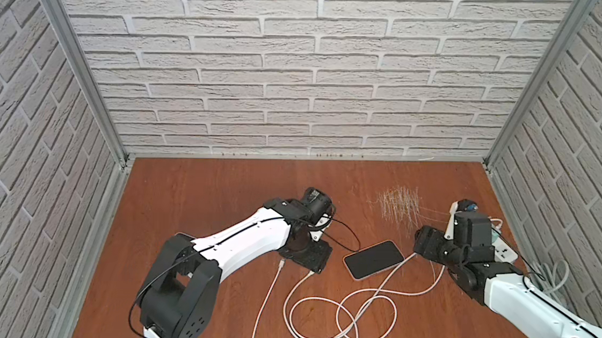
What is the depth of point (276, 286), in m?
0.958
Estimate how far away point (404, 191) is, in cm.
115.2
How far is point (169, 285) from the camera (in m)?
0.547
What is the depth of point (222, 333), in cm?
88.4
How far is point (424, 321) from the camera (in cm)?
90.4
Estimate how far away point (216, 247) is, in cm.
55.2
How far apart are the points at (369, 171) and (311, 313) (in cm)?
49.6
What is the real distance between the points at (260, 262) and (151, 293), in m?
0.476
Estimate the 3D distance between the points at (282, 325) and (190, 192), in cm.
49.6
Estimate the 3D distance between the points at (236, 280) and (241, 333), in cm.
13.6
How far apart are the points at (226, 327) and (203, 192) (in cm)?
42.1
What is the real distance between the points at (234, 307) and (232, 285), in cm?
5.8
